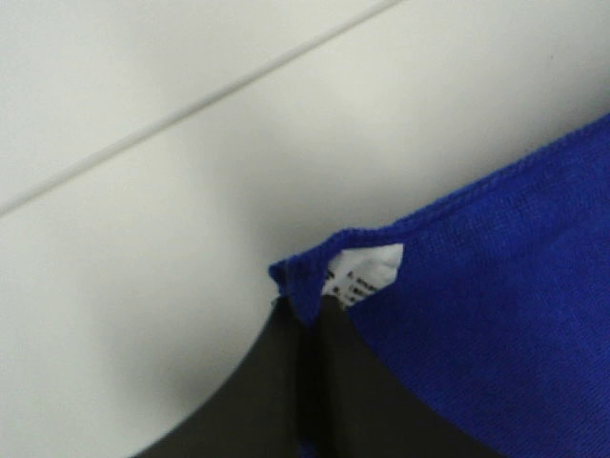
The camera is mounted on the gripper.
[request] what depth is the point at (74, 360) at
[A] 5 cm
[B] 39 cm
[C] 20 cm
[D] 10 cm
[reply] C
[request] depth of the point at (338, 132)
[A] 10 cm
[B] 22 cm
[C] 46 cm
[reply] B
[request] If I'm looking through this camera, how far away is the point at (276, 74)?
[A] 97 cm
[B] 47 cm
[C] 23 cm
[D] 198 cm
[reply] C
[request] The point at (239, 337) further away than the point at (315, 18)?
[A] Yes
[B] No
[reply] B
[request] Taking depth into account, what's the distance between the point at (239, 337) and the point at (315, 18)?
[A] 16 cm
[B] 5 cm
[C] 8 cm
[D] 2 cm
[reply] A
